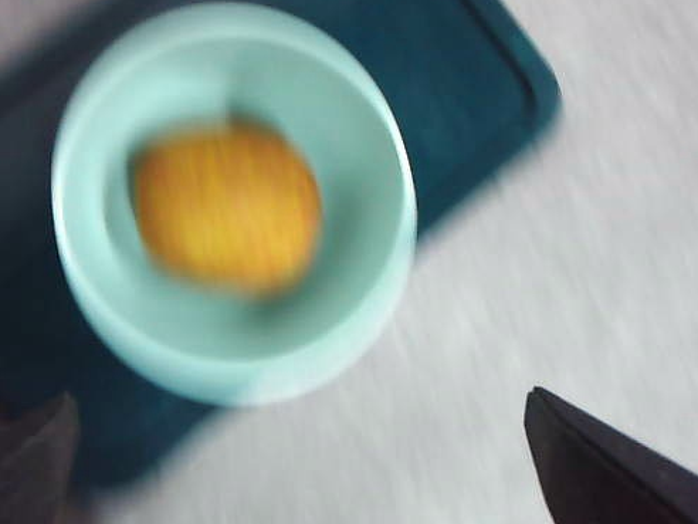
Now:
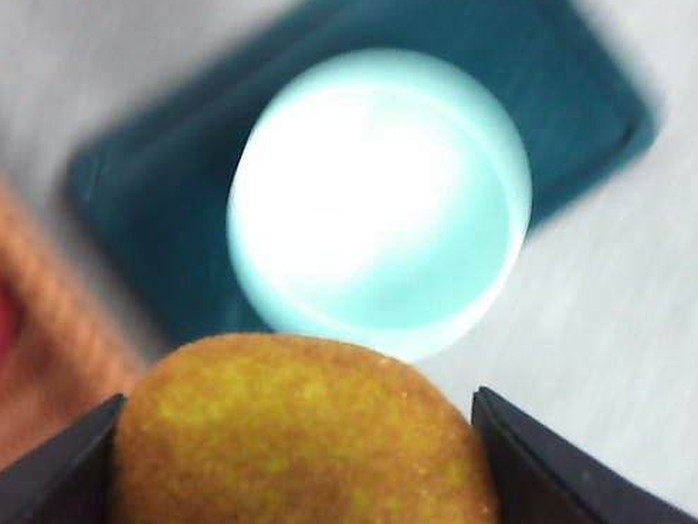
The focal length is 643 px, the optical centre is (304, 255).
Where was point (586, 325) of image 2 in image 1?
[495, 344]
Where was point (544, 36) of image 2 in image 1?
[424, 18]
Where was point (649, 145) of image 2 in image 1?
[547, 136]
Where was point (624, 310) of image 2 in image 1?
[536, 323]
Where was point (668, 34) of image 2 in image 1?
[560, 13]
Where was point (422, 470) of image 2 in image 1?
moved
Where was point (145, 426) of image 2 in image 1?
moved
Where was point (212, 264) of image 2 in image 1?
[45, 304]
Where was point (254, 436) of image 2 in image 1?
moved
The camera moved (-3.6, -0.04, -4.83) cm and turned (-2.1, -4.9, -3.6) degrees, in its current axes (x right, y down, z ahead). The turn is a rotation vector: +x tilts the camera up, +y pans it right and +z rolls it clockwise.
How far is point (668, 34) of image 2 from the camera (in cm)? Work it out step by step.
In image 1: (560, 13)
Lens distortion: small
Corrected for the turn = (560, 13) rotated by (2.1, 4.9, 3.6) degrees = (647, -5)
Shift in y = -5 − 34 = -39 px
Pixels from centre = -5 − 255 = -260 px
Depth = (focal length × move down − pixels from centre × move ahead) / shift = (643 × (-0.04) − (-260) × (-4.83)) / (-39) = (-25.72 − 1255.8) / (-39) = -1281.52 / (-39) = 32.9 cm
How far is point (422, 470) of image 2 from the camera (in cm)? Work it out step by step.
In image 1: it moved, so can't triangulate
Estimated depth ≈ 9.2 cm
